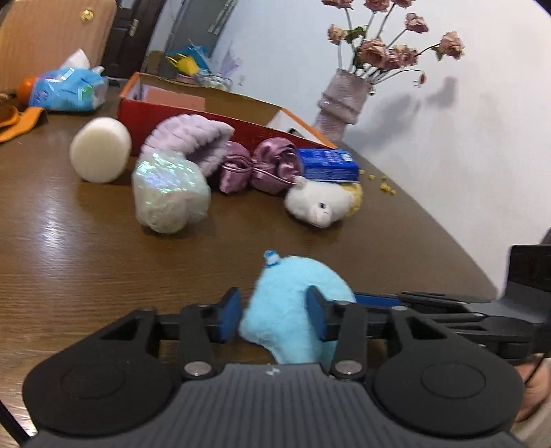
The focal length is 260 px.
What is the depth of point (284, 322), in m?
0.145
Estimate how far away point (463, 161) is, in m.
0.573
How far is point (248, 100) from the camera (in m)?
0.491
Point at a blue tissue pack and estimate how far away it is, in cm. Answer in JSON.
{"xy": [327, 165], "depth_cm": 29.7}
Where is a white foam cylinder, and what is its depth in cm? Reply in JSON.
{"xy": [100, 150], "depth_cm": 18.6}
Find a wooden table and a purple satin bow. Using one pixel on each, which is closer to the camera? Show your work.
Wooden table: at (69, 247), depth ≈ 14.4 cm
Purple satin bow: at (258, 165), depth ≈ 30.6 cm
Compare the depths: 14.4 < 30.6
Closer to the camera: wooden table
